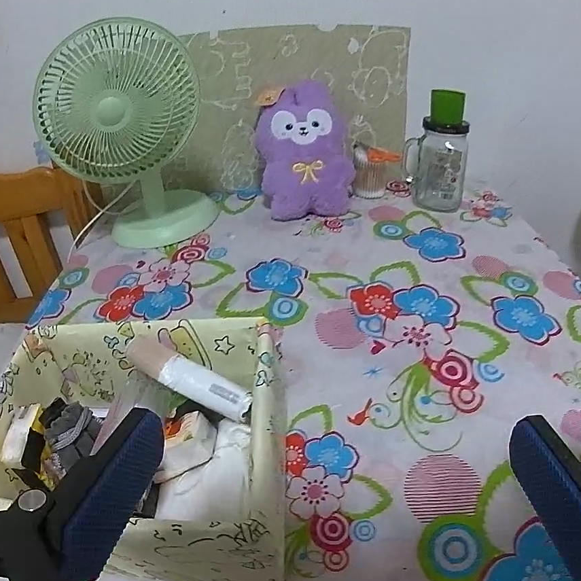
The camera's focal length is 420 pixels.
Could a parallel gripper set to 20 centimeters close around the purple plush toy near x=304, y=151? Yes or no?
Yes
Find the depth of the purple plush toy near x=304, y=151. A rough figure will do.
0.58 meters
